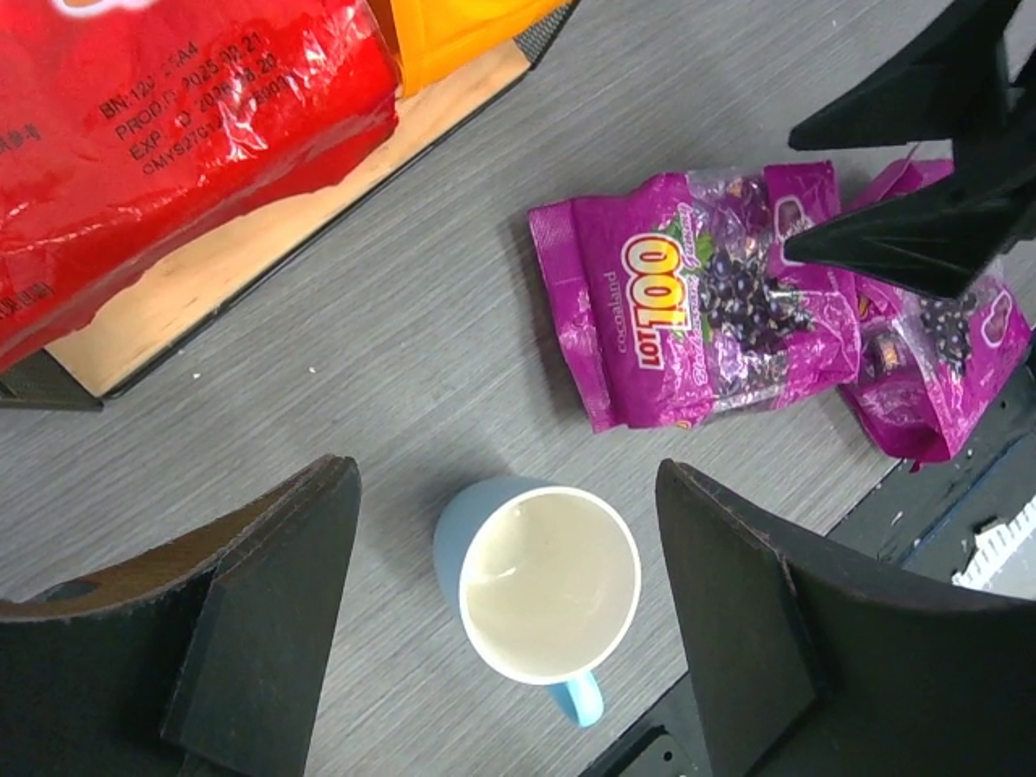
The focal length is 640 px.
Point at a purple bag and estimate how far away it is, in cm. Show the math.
Location: (685, 316)
Endpoints: (676, 174), (728, 408)
Size in the image = √((728 − 676)² + (408 − 174)²) = 240 px
Physical size ≈ 12.6 cm
Depth = focal length × physical size ÷ size in the image = 640 × 12.6 ÷ 240 = 33.6 cm
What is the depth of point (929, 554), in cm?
46.9
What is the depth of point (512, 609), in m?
0.337
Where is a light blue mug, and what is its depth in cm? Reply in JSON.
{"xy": [538, 562], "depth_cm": 35.9}
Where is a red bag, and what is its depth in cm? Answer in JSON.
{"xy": [159, 120], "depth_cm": 11.5}
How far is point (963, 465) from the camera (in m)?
0.483
